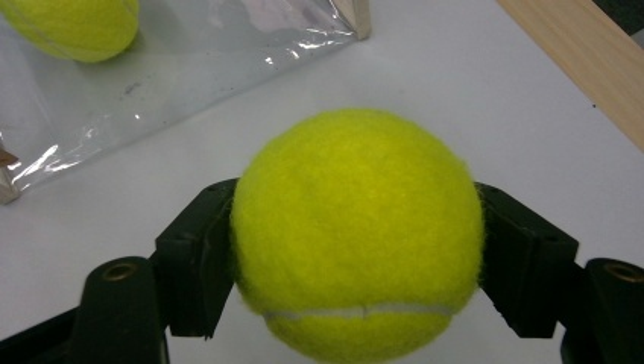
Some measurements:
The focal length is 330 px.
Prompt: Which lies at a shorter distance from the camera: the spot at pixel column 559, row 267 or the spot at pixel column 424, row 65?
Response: The spot at pixel column 559, row 267

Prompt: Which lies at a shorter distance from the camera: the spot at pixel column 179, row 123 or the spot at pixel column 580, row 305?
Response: The spot at pixel column 580, row 305

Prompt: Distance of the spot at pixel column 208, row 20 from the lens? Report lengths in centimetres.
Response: 23.2 centimeters

